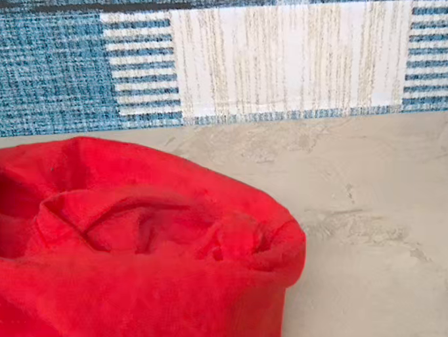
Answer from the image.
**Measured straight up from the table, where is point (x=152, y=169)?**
Measured up from the table, point (x=152, y=169) is at 75 millimeters.

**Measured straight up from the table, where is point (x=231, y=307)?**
Measured up from the table, point (x=231, y=307) is at 79 millimeters.

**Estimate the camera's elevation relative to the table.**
The camera is 213 millimeters above the table.

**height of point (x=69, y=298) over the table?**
Measured up from the table, point (x=69, y=298) is at 103 millimeters.

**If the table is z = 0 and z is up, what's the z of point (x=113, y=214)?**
Relative to the table, the height of point (x=113, y=214) is 89 millimeters.

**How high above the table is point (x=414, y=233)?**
Relative to the table, the height of point (x=414, y=233) is 0 millimeters.

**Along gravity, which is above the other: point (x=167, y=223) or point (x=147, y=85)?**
Of point (x=167, y=223) and point (x=147, y=85), point (x=167, y=223) is higher.

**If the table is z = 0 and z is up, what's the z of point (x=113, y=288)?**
Measured up from the table, point (x=113, y=288) is at 100 millimeters.

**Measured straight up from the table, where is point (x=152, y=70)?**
Point (x=152, y=70) is 44 millimeters above the table.

